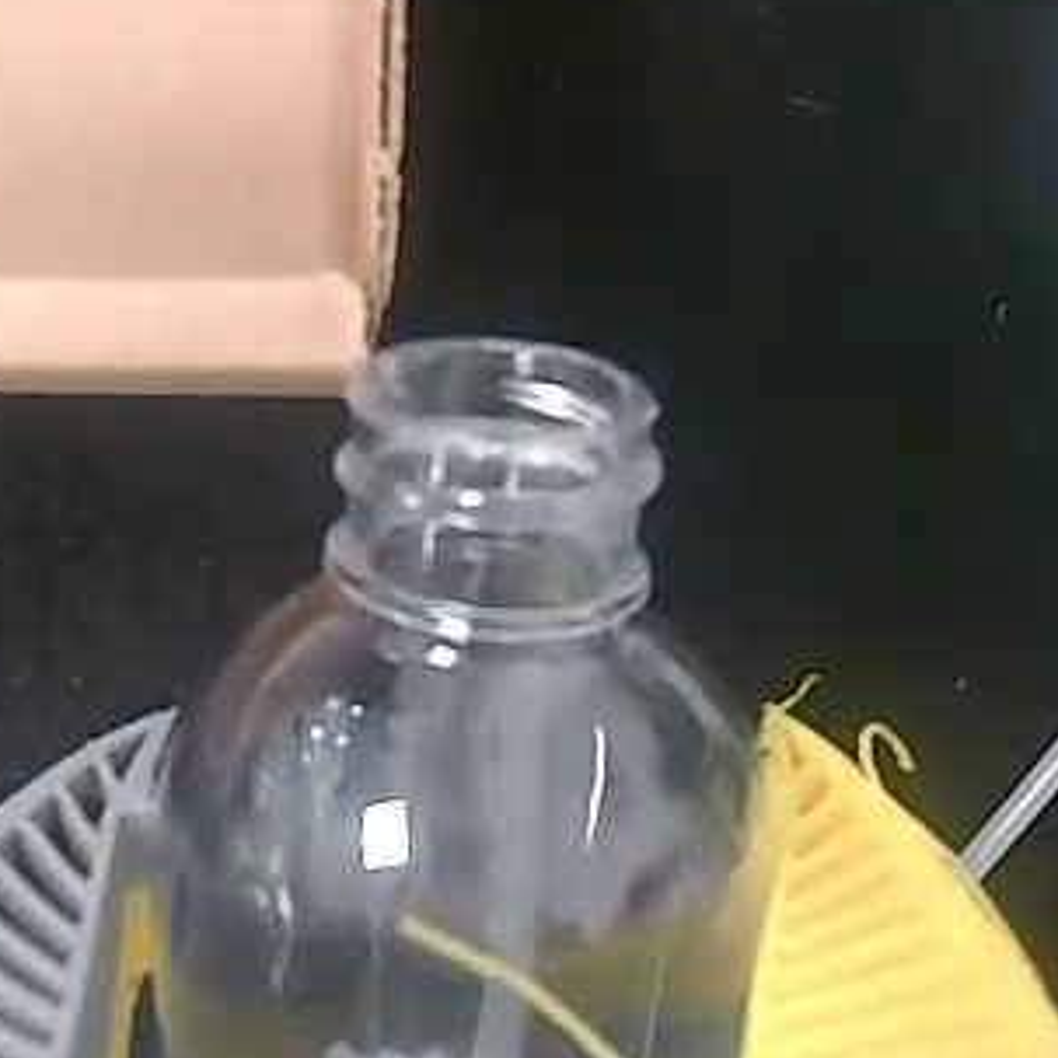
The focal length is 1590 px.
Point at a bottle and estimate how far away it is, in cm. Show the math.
Position in the image: (462, 738)
Edges: (172, 871), (735, 871)
Size in pixels = 735 - 172 = 563 px
Physical size: about 3.8 cm
Distance = focal length * physical size / size in pixels = 1590 * 3.8 / 563 = 10.7 cm
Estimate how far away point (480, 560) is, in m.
0.107
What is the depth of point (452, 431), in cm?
10.6
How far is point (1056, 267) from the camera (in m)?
0.171
